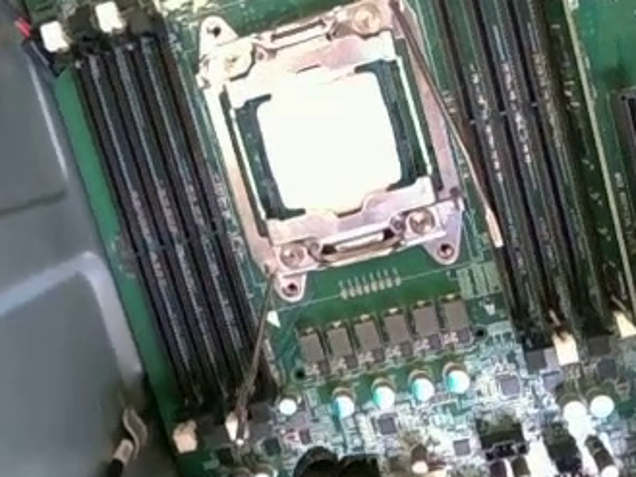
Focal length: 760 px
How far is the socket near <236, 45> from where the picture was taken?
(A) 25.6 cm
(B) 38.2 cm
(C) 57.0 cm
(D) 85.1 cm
(A) 25.6 cm
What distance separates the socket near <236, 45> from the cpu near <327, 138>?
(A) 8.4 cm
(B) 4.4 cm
(B) 4.4 cm
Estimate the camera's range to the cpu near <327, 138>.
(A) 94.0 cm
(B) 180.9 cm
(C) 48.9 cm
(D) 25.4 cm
(D) 25.4 cm
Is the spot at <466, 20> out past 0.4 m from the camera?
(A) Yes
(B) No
(B) No
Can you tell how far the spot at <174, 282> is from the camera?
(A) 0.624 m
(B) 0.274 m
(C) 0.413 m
(B) 0.274 m
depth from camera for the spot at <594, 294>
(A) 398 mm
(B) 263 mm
(B) 263 mm
